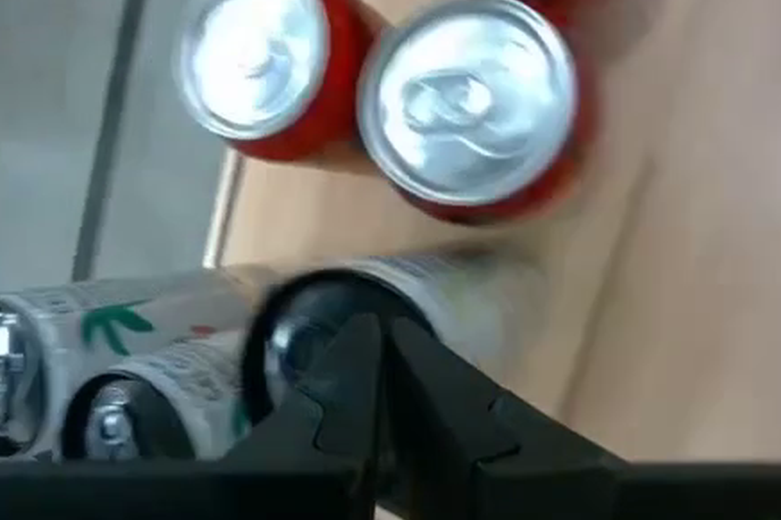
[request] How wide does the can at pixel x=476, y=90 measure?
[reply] Approximately 5.4 centimeters
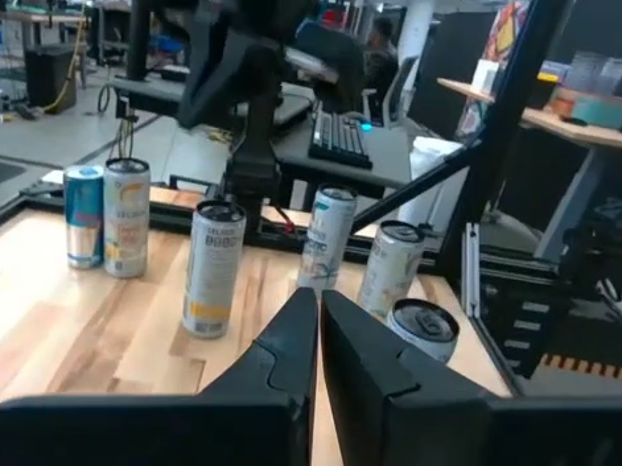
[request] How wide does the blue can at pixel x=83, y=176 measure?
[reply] Approximately 4.6 centimeters
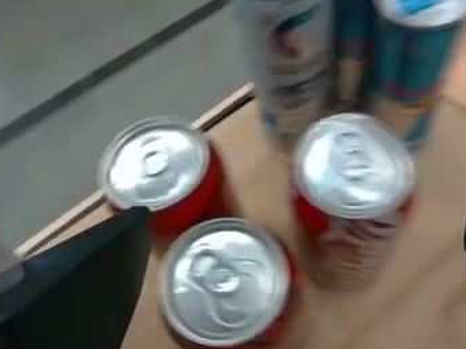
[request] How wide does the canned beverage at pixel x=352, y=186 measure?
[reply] Approximately 5.3 centimeters
